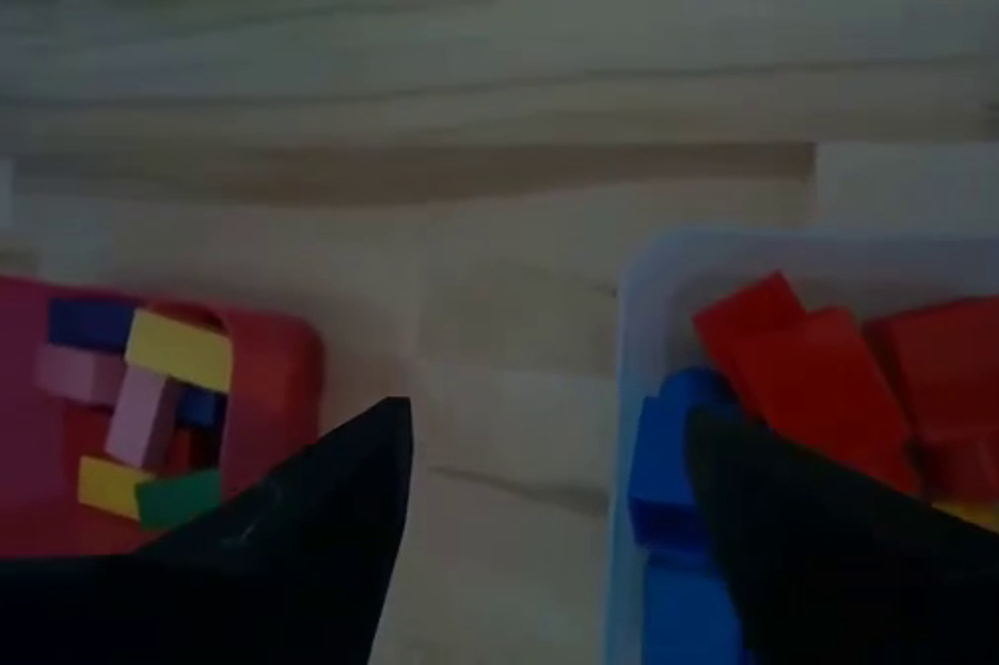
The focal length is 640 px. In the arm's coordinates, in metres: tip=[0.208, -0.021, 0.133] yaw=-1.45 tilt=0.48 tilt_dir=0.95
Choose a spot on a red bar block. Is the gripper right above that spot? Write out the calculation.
Red bar block: pixel (978, 470)
Spot straight below the gripper: (662, 348)
Error right in the image: about 0.092 m
Error up in the image: about -0.028 m
Image right, in the arm's axes = (cos(yaw), sin(yaw)) = (cos(-1.45), sin(-1.45)) = (0.121, -0.993)
Image up, in the arm's axes = (-sin(yaw), cos(yaw)) = (0.993, 0.121)
Move = error right * image right + error up * image up = 0.092 * (0.121, -0.993) + (-0.028) * (0.993, 0.121) = (-0.017, -0.095) m
Target = tip + move = (0.208, -0.021) + (-0.017, -0.095) = (0.191, -0.116) m
Distance to move = sqrt((-0.017)^2 + (-0.095)^2) = 0.097 m
Lined up (within 0.02 m)? 0.097 >= 0.02, so no
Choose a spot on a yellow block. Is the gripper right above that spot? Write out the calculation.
Yellow block: pixel (180, 350)
Spot straight below the gripper: (662, 348)
Error right in the image: about -0.195 m
Error up in the image: about -0.004 m
Image right, in the arm's axes = (cos(yaw), sin(yaw)) = (cos(-1.45), sin(-1.45)) = (0.121, -0.993)
Image up, in the arm's axes = (-sin(yaw), cos(yaw)) = (0.993, 0.121)
Move = error right * image right + error up * image up = -0.195 * (0.121, -0.993) + (-0.004) * (0.993, 0.121) = (-0.028, 0.193) m
Target = tip + move = (0.208, -0.021) + (-0.028, 0.193) = (0.180, 0.172) m
Distance to move = sqrt((-0.028)^2 + 0.193^2) = 0.195 m
Lined up (within 0.02 m)? 0.195 >= 0.02, so no
